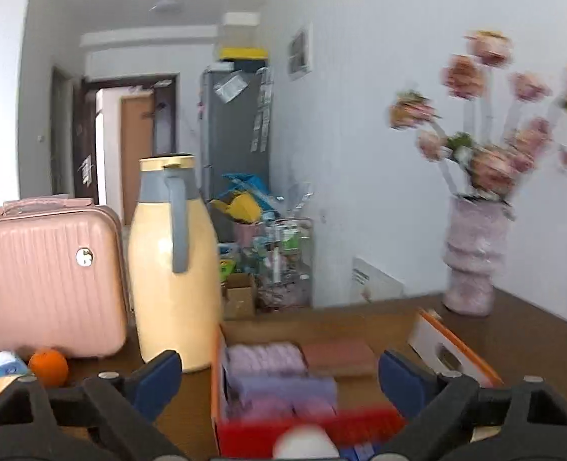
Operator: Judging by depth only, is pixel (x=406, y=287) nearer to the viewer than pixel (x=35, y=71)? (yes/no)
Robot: yes
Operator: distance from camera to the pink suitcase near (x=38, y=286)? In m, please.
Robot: around 0.469 m
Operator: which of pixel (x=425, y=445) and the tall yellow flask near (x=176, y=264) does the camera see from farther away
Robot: the tall yellow flask near (x=176, y=264)
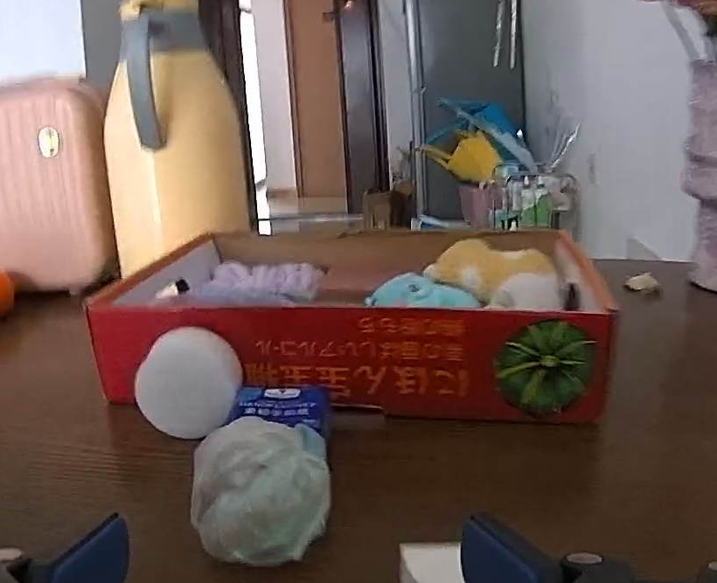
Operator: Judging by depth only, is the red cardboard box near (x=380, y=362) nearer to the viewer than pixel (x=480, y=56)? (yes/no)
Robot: yes
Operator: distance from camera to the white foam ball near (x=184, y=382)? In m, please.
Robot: around 0.354 m
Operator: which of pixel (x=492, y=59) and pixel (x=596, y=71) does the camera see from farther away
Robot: pixel (x=492, y=59)
